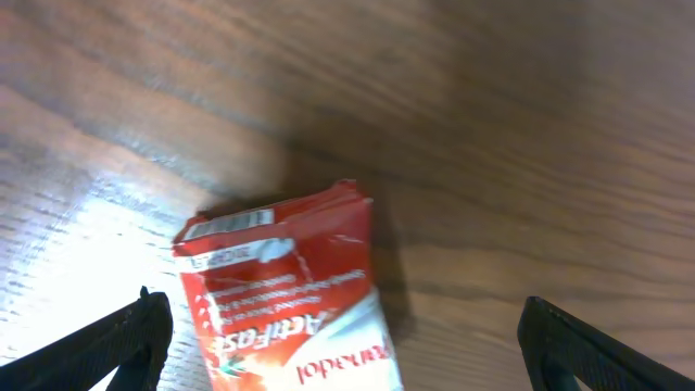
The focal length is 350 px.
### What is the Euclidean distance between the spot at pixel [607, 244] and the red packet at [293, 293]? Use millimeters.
about 170 millimeters

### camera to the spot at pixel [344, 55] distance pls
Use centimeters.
about 14.6 centimeters

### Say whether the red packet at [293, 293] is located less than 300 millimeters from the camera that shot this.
yes

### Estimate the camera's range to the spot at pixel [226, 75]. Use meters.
about 0.139 meters

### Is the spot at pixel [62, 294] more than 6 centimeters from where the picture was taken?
yes

